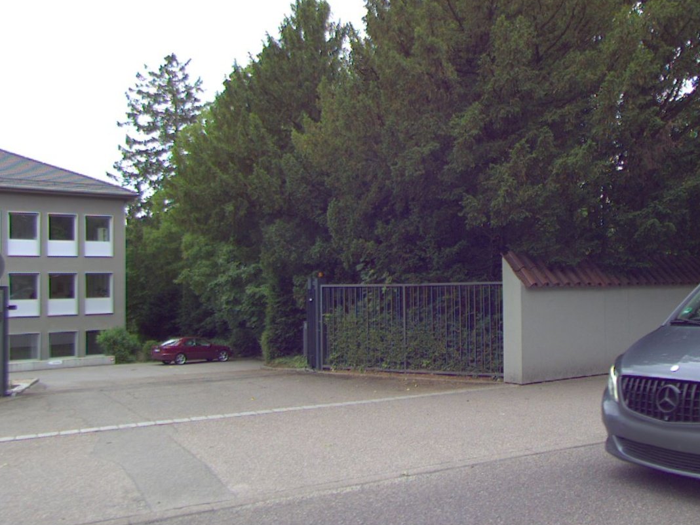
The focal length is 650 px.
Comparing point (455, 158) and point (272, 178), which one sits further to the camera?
point (272, 178)

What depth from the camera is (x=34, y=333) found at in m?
41.7

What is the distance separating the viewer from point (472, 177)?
32.7 ft

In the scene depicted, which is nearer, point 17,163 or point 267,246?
point 267,246

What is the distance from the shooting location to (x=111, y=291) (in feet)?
143

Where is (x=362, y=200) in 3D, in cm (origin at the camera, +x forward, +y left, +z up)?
(1241, -27, 113)

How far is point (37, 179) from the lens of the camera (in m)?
41.4

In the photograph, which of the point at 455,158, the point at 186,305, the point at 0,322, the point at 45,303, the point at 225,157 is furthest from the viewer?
the point at 186,305

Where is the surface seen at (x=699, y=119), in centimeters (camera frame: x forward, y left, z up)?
(1070, -607, 239)

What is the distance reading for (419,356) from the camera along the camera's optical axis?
11.3 metres

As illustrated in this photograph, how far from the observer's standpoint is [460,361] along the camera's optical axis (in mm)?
10751

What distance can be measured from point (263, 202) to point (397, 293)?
13.8 ft

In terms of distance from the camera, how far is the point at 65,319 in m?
42.2

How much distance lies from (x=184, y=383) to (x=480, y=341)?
191 inches

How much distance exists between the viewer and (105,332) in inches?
1508

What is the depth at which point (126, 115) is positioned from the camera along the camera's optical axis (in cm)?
6138

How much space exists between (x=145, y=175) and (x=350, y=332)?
2193 inches

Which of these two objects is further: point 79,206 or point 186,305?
point 186,305

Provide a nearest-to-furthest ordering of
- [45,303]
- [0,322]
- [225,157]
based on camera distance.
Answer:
[0,322] < [225,157] < [45,303]

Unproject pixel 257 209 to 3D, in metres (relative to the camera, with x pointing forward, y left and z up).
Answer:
(17.63, 2.45, 1.37)

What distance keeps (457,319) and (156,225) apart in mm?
46302

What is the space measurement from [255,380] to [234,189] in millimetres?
6049

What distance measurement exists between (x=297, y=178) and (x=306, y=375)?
472 centimetres
